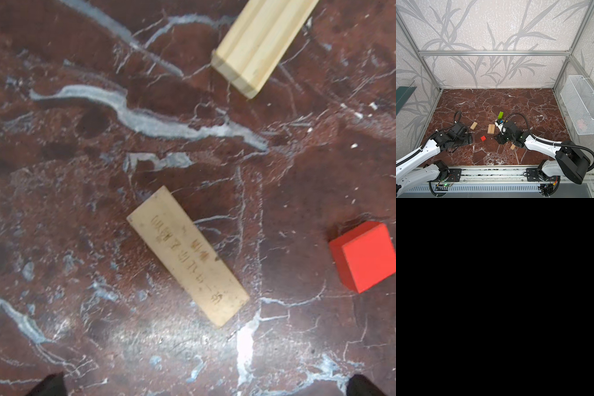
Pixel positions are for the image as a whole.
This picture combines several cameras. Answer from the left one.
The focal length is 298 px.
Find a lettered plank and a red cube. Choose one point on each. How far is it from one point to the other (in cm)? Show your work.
Lettered plank: at (187, 257), depth ≈ 15.8 cm
Red cube: at (364, 257), depth ≈ 17.5 cm
Difference across the image ≈ 10.3 cm
Depth difference = 17.5 - 15.8 = 1.7 cm
Total distance = √(difference across the image² + depth difference²) = √(10.3² + 1.7²) = 10.4 cm
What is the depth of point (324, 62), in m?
0.176
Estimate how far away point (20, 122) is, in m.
0.151
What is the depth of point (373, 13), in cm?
17.9
